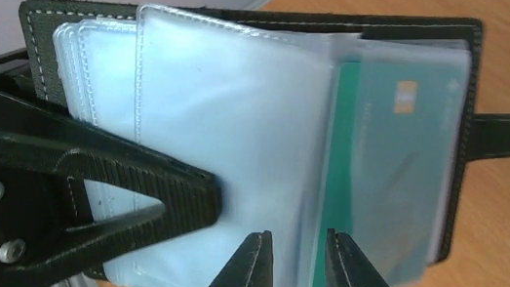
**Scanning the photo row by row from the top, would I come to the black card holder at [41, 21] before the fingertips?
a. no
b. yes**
b.

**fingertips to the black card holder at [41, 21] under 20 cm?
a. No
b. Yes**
b.

